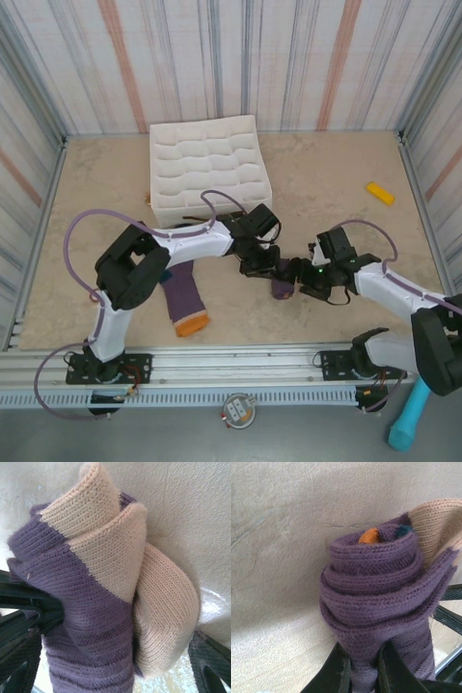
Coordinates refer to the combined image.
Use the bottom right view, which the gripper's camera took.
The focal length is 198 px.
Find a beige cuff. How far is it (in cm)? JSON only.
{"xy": [448, 526], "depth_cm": 8.2}
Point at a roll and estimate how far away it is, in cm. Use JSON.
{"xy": [374, 587], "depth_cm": 6.7}
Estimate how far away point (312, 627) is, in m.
0.108
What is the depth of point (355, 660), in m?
0.066
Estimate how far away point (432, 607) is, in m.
0.074
